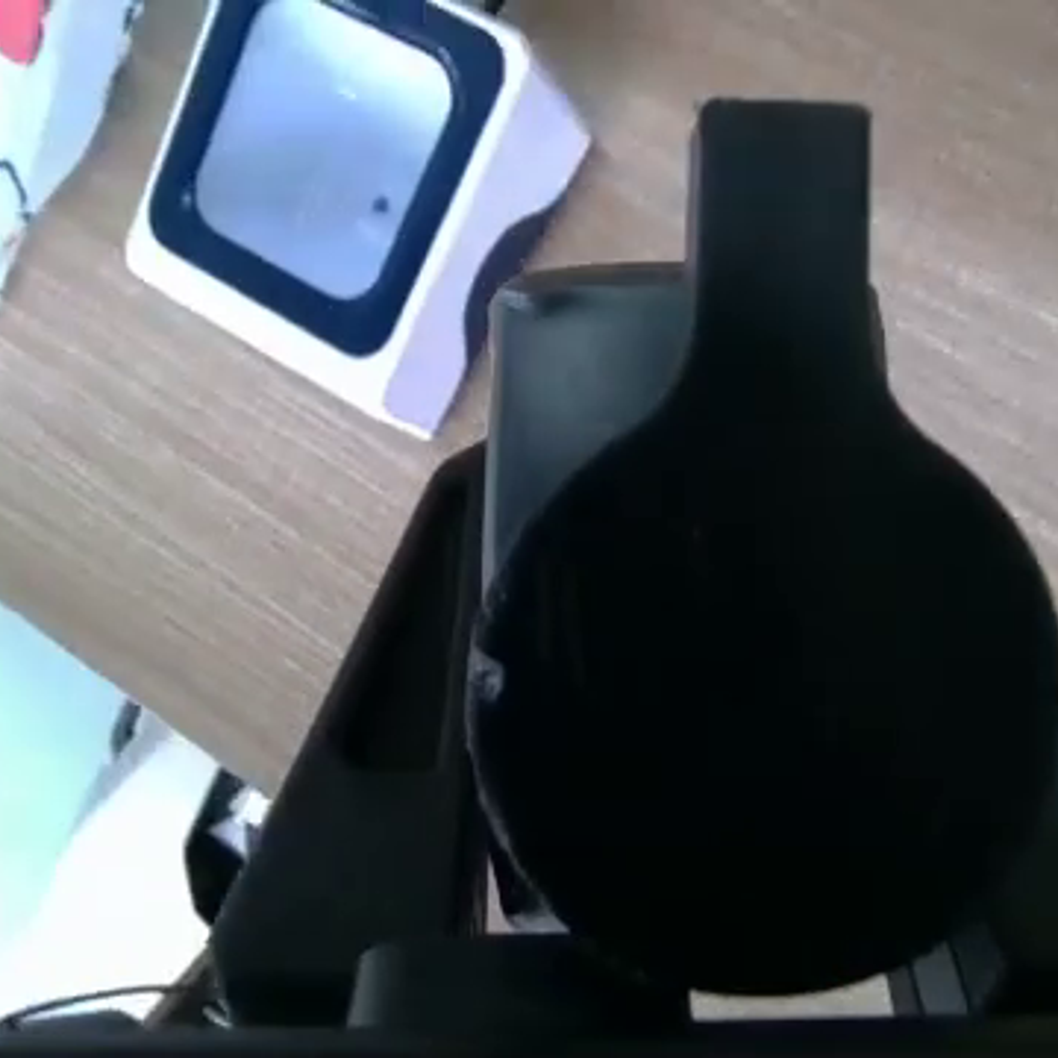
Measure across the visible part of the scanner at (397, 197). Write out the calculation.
Real span ≈ 10.2 cm
Edges: (187, 83), (520, 264)
Apparent span = √((520 - 187)² + (264 - 83)²) = 379 px
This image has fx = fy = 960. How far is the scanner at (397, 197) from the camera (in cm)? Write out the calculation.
Depth = focal length × real span / apparent span = 960 × 10.2 / 379 = 25.8 cm
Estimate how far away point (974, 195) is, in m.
0.272
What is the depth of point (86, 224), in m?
0.342
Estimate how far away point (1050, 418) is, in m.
0.267
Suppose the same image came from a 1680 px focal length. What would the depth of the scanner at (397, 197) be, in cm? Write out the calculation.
Depth = focal length × real span / apparent span = 1680 × 10.2 / 379 = 45.2 cm
